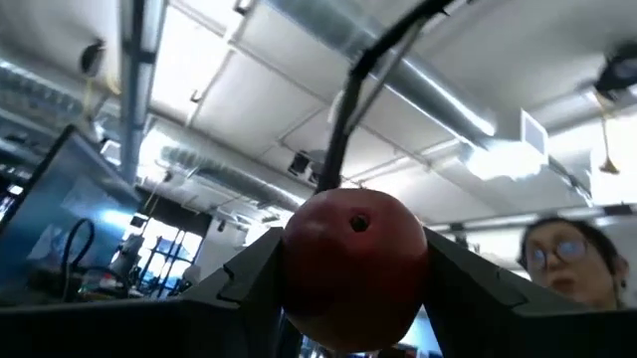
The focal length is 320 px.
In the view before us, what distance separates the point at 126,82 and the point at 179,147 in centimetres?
180.6

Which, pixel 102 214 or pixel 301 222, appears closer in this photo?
pixel 301 222

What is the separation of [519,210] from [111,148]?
4128 mm

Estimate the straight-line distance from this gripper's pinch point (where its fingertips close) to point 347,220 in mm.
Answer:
22

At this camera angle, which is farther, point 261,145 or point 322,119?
point 261,145

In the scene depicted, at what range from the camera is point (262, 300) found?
3.04 inches

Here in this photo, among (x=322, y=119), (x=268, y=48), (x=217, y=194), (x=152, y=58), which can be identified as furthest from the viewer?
(x=217, y=194)

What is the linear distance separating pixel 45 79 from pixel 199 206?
215.6 cm

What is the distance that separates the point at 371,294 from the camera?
83mm

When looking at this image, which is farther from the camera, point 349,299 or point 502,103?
point 502,103

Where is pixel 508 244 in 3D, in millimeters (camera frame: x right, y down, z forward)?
(1756, 580, 3003)

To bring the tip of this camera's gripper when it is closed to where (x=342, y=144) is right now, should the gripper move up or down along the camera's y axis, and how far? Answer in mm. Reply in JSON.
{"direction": "up", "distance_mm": 100}

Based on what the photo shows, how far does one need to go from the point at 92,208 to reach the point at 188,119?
228.3 centimetres

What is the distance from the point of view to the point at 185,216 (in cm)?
429.7

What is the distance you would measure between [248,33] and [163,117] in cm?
171.6

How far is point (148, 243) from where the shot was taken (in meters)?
3.957

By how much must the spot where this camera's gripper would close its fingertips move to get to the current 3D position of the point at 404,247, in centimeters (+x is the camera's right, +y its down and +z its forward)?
(1.2, -0.2, -2.3)

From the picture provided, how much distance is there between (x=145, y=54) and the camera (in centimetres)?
161.9

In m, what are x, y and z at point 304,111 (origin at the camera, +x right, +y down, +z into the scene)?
(-0.137, -0.570, 2.604)

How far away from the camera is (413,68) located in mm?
1544

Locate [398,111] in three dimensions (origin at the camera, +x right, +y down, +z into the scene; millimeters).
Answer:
(533, -485, 2215)

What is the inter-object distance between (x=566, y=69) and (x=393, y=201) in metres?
2.038

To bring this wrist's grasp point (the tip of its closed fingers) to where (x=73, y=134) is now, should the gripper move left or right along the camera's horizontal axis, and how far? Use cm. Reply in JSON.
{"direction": "left", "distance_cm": 68.8}

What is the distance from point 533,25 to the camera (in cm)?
148.4

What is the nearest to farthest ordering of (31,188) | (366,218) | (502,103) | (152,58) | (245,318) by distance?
(245,318) → (366,218) → (31,188) → (152,58) → (502,103)

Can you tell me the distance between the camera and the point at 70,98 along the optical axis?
3.051m

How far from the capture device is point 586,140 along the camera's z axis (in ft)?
6.469
